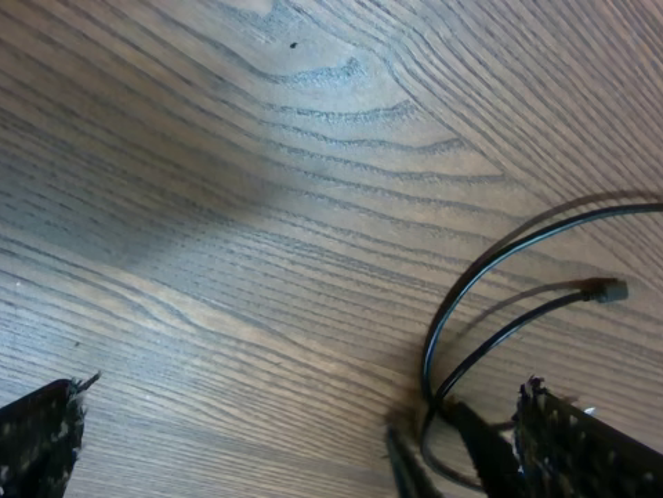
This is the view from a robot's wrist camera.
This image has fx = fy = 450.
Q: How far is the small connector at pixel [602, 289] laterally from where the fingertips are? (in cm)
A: 17.9 cm right
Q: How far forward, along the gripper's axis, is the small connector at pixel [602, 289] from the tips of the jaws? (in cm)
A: approximately 15.9 cm
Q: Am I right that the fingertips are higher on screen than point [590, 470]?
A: yes
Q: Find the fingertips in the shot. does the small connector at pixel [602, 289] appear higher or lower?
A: higher
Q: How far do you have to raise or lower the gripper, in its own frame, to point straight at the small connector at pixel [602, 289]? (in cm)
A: 6.7 cm down
